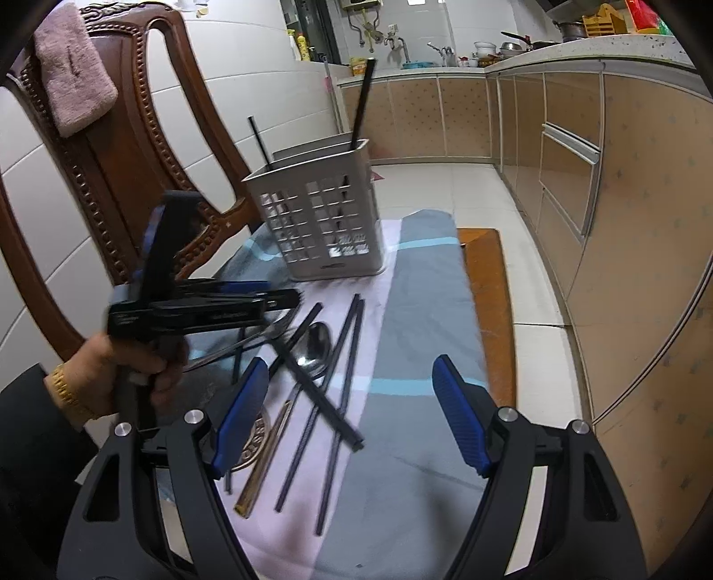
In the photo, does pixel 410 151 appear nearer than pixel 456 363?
No

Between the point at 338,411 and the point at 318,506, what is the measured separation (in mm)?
83

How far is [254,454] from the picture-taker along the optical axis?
0.628 feet

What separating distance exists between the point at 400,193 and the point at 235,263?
142.6 cm

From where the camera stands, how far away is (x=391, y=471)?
15.9cm

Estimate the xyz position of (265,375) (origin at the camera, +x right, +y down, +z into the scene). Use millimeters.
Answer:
(-38, 38, 112)

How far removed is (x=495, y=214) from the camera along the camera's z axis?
123.9 centimetres

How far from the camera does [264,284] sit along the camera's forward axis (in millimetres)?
300

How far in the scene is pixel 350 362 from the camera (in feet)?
0.816

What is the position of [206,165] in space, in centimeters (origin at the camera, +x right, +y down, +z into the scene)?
(-51.7, -44.0, 80.1)

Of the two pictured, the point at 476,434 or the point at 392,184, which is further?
the point at 392,184

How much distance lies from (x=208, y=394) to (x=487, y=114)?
7.496 ft

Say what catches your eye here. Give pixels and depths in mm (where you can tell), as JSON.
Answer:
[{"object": "grey-and-blue striped cloth", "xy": [414, 339], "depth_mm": 250}, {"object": "carved wooden chair", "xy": [129, 147]}, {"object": "gold-coloured handle", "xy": [263, 459], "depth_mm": 186}, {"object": "wooden table", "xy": [485, 285], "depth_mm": 290}, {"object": "pink towel", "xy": [73, 71]}]

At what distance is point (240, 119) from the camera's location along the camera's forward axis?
908 mm

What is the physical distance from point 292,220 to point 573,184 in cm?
75.3

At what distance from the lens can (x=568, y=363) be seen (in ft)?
1.889

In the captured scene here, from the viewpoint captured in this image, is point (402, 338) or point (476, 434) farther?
point (402, 338)

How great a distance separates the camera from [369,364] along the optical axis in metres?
0.243
